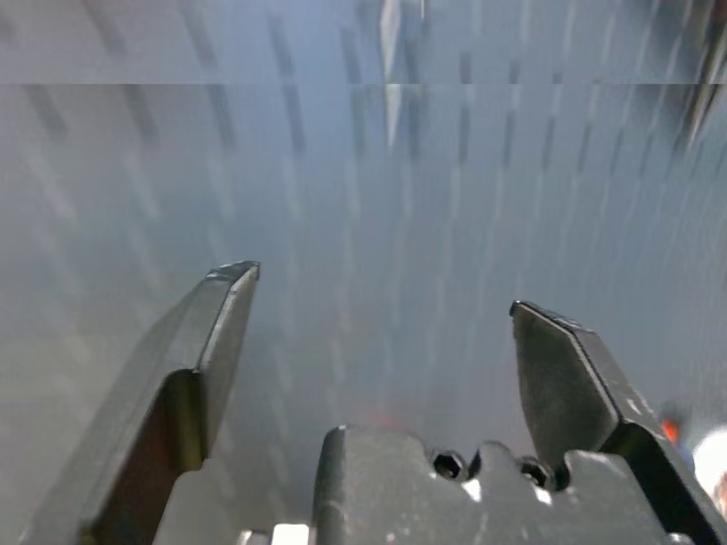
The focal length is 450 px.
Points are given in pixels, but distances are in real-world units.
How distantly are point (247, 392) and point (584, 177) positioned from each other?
0.185 m

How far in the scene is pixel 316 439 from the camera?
20.0cm

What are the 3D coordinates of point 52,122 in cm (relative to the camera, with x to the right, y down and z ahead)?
(-8.7, -4.4, 12.7)

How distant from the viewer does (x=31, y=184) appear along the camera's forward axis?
129 mm

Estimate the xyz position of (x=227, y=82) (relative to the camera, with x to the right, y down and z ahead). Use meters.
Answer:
(-0.041, -0.062, 0.141)

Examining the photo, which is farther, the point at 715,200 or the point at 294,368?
the point at 715,200

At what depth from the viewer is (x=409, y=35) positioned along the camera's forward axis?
6.29 inches

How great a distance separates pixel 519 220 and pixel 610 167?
6.1 centimetres

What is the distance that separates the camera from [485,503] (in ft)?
0.187

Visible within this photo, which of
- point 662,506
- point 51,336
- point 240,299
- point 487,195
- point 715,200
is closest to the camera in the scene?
point 662,506

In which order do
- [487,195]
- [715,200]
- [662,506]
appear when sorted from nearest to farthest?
[662,506]
[487,195]
[715,200]

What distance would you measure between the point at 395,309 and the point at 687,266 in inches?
8.01

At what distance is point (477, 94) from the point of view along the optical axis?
17.8 centimetres

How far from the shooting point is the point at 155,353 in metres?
0.079

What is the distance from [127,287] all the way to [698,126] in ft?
0.946

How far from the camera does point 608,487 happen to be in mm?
63

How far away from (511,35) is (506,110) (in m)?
0.028

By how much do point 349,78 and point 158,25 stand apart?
0.061 meters

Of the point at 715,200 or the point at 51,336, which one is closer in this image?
the point at 51,336

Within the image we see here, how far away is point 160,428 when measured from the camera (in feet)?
0.237

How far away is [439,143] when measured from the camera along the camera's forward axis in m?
0.178

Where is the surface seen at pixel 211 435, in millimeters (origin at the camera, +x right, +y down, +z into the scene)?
(-28, 31, 86)
